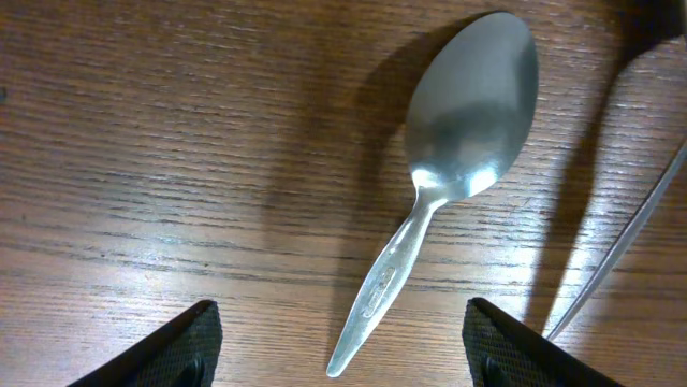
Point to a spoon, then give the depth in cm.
x=456, y=128, 8.8cm
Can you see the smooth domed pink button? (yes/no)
no
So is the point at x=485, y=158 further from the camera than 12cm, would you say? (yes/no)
no
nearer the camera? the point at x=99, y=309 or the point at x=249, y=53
the point at x=249, y=53
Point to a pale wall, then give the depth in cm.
I can't spot any pale wall.
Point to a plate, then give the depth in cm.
I can't spot any plate.
